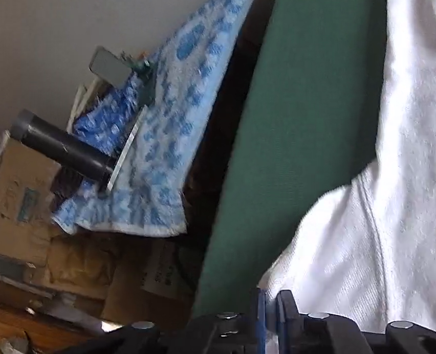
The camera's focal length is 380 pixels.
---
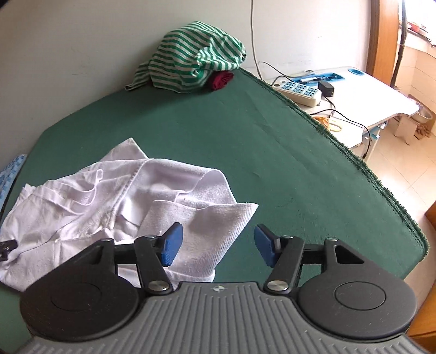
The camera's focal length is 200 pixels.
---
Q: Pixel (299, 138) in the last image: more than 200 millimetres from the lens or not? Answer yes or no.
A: yes
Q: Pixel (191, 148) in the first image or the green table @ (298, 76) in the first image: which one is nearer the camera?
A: green table @ (298, 76) in the first image
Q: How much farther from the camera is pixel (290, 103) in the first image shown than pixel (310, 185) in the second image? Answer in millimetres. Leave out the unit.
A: 78
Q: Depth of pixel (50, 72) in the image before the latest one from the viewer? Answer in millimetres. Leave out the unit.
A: 1119
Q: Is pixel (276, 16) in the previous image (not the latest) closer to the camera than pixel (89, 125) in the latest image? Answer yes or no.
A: yes
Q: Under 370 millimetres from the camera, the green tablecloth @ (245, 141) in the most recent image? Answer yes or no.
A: yes
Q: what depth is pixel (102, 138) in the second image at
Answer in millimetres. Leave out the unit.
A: 384
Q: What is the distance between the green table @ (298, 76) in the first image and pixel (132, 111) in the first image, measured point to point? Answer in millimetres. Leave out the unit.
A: 499
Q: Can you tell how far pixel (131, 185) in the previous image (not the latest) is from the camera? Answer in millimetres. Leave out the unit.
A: 558
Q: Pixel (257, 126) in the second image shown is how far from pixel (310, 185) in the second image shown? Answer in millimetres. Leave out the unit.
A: 138
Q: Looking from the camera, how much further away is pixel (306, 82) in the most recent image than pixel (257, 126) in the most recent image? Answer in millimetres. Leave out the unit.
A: 371
